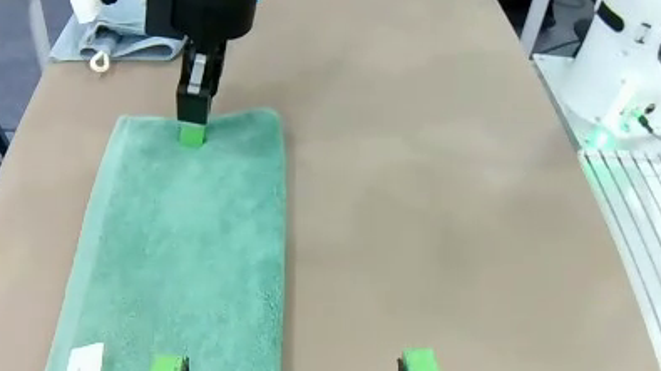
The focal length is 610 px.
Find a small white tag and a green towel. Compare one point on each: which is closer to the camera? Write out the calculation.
Small white tag: at (86, 360), depth ≈ 42.7 cm
Green towel: at (179, 264), depth ≈ 49.1 cm
Depths: 42.7 < 49.1
Closer: small white tag
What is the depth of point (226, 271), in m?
0.488
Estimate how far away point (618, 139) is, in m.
0.831
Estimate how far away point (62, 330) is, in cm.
44.2
